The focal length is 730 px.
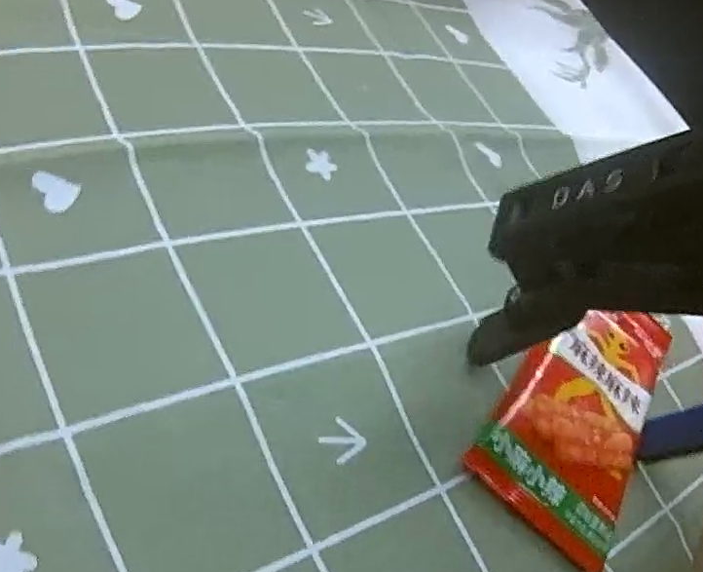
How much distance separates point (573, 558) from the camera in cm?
21.4

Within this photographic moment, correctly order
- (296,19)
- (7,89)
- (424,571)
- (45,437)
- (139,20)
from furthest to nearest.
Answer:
(296,19) > (139,20) > (7,89) > (424,571) > (45,437)

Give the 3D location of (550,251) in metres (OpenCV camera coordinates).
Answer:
(0.051, -0.010, 0.184)

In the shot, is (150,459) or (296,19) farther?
(296,19)

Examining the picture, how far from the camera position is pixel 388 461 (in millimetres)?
204

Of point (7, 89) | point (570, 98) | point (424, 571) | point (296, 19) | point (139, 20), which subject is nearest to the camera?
point (424, 571)

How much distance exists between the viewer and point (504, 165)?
0.329m

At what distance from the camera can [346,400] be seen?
0.684ft

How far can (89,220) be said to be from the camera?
0.201m

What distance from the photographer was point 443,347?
241mm

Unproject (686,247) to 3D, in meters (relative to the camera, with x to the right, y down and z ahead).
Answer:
(0.079, -0.012, 0.161)

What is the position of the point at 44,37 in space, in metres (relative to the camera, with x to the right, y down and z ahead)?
(-0.108, -0.093, 0.236)

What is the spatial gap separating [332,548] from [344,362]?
58 mm

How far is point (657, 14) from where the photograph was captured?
1971 mm

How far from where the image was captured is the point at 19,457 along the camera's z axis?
0.153 m

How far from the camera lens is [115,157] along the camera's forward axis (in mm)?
219

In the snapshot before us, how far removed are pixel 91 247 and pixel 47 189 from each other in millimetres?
24

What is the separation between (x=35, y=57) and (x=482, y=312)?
18.2 cm

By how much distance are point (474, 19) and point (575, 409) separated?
26.3 centimetres

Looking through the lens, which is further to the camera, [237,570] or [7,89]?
[7,89]

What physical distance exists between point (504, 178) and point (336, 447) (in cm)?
17.1

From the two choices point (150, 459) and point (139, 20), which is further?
point (139, 20)

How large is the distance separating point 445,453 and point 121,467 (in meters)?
0.099
